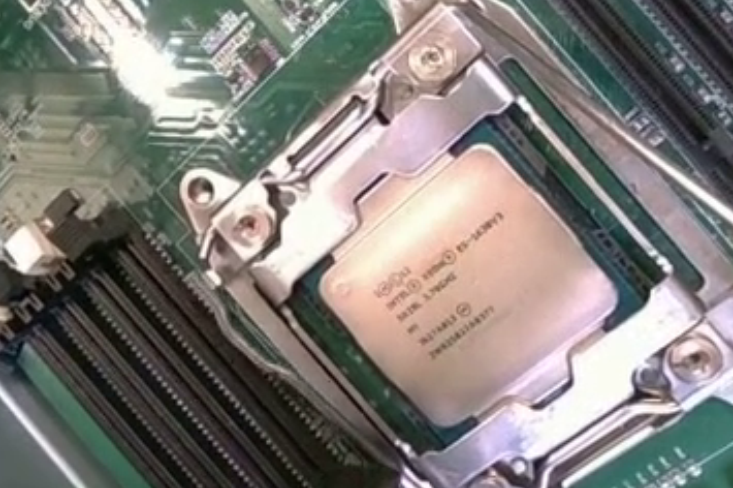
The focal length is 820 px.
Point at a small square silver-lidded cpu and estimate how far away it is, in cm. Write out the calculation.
Pixel: (469, 290)
Edges: (397, 205), (549, 390)
Size in pixels = sqrt((549 - 397)^2 + (390 - 205)^2) = 239 px
True size: about 4.3 cm
Depth = focal length * true size / size in pixels = 820 * 4.3 / 239 = 14.8 cm
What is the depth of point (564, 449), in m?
0.149
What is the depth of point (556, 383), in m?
0.146
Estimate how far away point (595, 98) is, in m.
0.139
